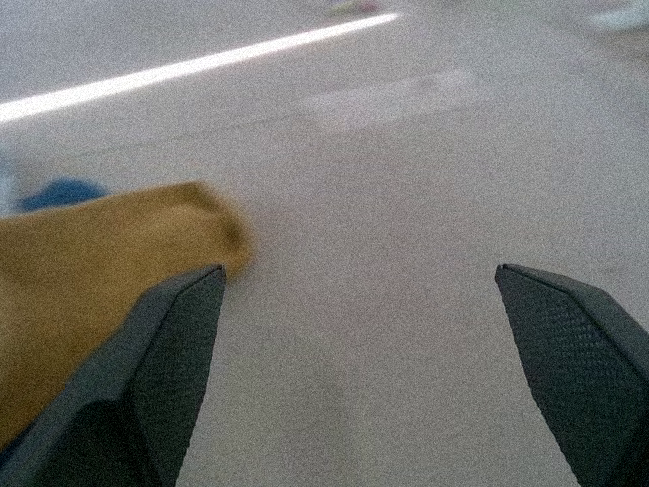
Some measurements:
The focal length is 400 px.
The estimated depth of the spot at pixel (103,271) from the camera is 7 inches.
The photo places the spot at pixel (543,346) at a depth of 3 inches.
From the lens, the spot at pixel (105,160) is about 11 inches away.
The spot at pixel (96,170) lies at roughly 10 inches from the camera.
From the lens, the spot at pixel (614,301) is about 3 inches away.
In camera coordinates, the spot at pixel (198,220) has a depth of 8 inches.
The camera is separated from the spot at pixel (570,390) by 3 inches.
